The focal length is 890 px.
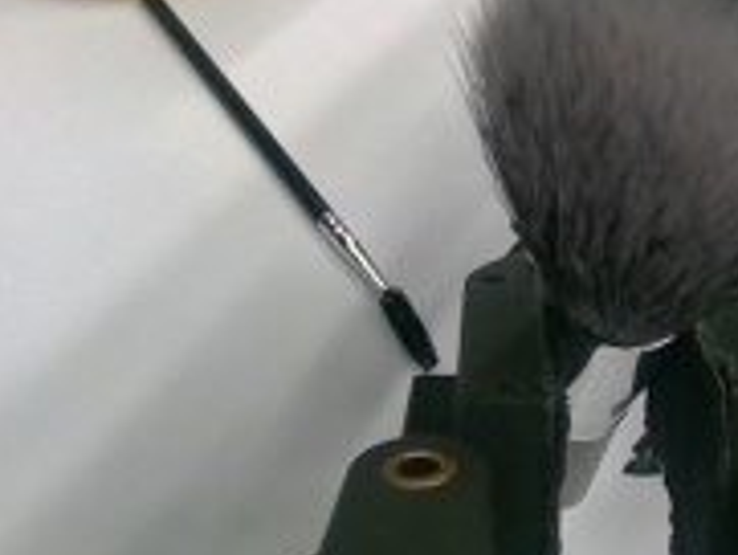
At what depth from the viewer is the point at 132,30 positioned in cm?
30.5

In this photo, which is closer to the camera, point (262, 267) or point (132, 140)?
point (262, 267)

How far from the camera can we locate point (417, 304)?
253 mm

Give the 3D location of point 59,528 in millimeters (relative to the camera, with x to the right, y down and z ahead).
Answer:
(-66, 54, 206)

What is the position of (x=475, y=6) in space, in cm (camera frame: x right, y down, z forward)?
(4.2, -10.5, 34.1)

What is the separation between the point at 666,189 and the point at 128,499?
0.170 metres

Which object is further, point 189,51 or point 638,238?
point 189,51

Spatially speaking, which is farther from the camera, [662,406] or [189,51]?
[189,51]

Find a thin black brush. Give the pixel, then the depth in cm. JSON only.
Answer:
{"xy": [271, 161], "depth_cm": 27.6}

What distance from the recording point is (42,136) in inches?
10.75

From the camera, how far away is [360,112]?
0.298 meters

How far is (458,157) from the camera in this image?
29.0cm

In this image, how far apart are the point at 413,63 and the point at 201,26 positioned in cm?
7.2

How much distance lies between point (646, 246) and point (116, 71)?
25.0 centimetres

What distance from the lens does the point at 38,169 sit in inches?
10.45

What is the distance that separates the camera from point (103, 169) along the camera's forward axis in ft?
0.880

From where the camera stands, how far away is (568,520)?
0.715 feet
